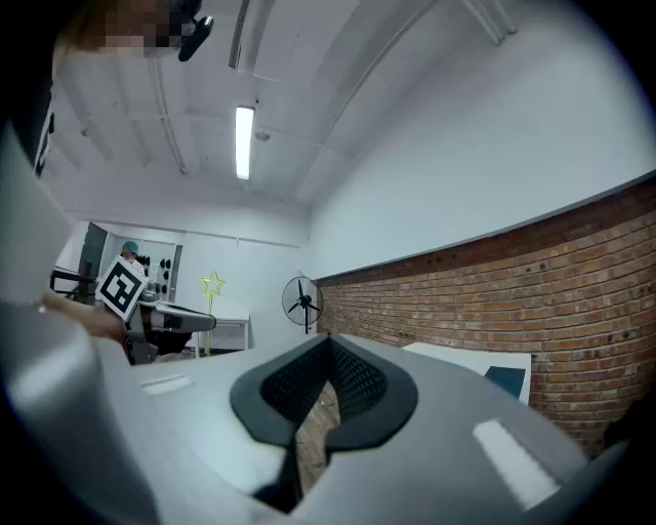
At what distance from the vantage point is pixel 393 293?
135.2cm

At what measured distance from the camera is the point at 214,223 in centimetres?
249.6

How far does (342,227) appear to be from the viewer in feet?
6.672

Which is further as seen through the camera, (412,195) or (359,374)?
(412,195)

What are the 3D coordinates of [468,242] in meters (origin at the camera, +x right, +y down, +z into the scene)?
(0.904, -0.117, 0.802)

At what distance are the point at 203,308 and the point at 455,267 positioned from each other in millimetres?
3392

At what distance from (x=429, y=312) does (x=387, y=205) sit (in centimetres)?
96.7

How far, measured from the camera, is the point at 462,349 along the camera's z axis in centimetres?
72.8

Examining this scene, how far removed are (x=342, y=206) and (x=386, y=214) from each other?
2.968 ft

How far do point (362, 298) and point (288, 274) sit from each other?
5.595ft

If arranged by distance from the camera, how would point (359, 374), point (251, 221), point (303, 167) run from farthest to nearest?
point (251, 221) → point (303, 167) → point (359, 374)

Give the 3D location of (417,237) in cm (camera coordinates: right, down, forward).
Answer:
(64.0, -16.9, 103.1)

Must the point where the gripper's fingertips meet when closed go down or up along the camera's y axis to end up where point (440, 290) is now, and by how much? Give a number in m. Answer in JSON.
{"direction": "down", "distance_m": 0.162}

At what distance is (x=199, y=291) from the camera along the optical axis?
7.226 ft

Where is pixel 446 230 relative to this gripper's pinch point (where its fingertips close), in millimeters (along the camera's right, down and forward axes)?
(744, -245, 727)

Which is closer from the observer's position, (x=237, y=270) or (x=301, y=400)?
(x=301, y=400)

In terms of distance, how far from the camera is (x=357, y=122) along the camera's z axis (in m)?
1.519

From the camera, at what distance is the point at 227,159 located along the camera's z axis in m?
2.162

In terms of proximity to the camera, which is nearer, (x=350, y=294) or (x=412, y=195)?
(x=412, y=195)

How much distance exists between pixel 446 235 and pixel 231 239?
3131 mm

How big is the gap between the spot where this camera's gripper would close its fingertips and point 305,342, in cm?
1.5

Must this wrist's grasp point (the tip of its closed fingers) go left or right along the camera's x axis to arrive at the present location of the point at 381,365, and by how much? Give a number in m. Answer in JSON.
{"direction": "right", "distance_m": 0.033}

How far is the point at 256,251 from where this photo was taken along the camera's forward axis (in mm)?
2770

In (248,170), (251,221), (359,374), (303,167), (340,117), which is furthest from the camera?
(251,221)

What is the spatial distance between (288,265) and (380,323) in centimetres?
211.1

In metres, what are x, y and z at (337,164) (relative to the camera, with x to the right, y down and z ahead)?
(0.128, -1.523, 2.223)

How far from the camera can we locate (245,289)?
256.6 cm
